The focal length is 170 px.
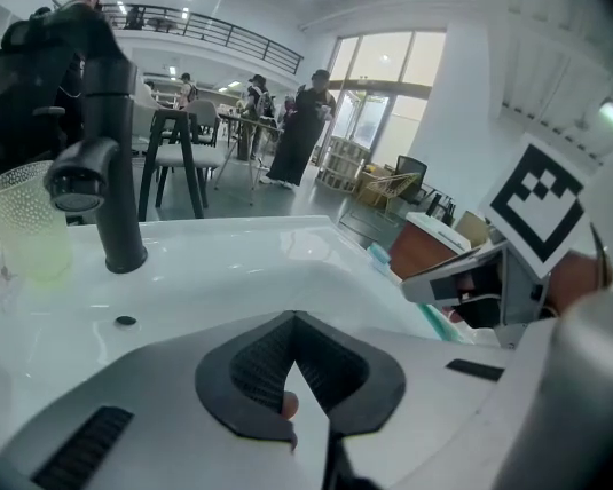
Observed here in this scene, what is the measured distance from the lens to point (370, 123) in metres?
3.562

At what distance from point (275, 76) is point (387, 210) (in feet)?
17.201

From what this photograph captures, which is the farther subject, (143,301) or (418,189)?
(418,189)

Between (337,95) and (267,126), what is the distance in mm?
4476

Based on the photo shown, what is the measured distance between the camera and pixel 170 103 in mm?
2686

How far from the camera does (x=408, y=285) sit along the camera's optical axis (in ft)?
0.565

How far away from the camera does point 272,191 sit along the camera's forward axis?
1824mm

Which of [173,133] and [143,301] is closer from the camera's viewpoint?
[143,301]

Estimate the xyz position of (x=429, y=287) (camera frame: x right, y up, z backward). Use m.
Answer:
(0.115, -0.042, -0.146)

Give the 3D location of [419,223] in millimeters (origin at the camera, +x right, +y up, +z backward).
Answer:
(584, 99, -812)

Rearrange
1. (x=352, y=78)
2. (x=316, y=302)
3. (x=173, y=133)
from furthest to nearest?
1. (x=352, y=78)
2. (x=173, y=133)
3. (x=316, y=302)

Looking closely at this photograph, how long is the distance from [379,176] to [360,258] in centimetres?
335.3

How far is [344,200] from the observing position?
2.521 m

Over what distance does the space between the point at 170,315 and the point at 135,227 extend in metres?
0.088

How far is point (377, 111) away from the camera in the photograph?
132.73 inches

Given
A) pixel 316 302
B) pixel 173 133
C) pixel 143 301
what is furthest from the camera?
pixel 173 133

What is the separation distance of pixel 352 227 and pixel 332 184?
4.807 feet

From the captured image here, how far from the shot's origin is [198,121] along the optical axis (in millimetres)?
1165

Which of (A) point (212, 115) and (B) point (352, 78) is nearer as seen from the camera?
(A) point (212, 115)

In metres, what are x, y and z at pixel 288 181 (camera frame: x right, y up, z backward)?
(-0.223, 0.797, -2.063)

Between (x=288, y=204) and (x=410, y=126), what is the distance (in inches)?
135.80

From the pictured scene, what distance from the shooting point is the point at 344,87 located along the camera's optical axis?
3710mm

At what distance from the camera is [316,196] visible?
2249 millimetres
